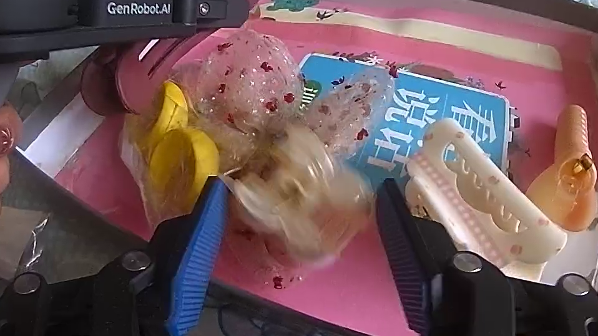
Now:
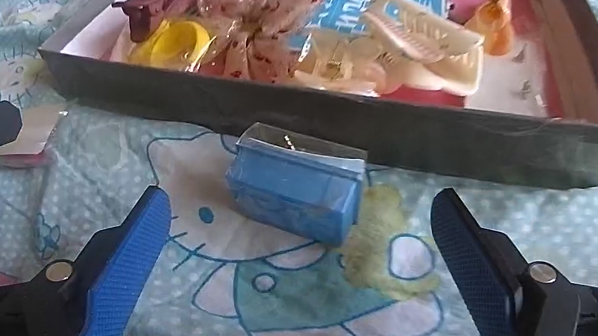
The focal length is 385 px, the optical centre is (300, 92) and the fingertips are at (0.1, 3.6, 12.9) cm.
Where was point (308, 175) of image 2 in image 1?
out of view
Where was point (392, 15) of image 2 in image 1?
[451, 166]
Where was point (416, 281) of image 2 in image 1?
out of view
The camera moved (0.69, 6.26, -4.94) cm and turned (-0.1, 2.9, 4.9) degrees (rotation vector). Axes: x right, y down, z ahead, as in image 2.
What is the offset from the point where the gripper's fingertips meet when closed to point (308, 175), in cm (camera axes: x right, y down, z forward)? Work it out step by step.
In image 1: out of view, so can't triangulate
Estimated depth ≈ 11.9 cm
Right of the camera = (x - centre x) * depth / focal length = (308 - 300) * 11.9 / 385 = 0.2 cm
Down from the camera = (y - centre y) * depth / focal length = (175 - 92) * 11.9 / 385 = 2.6 cm
Offset = (right, down, depth) - fingertips = (0.2, 2.6, 11.9) - (0.1, 3.6, 12.9) = (0.1, -1.0, -1.0) cm
Would closing now pinch that exact spot? maybe
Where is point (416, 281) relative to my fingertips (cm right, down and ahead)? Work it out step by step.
In image 1: out of view, so can't triangulate
Estimated depth ≈ 11.3 cm
Right of the camera ≈ 3.9 cm
Down from the camera ≈ 6.3 cm
Offset = (right, down, depth) - fingertips = (3.9, 6.3, 11.3) - (0.1, 3.6, 12.9) = (3.8, 2.7, -1.6) cm
Would closing now pinch that exact spot? no
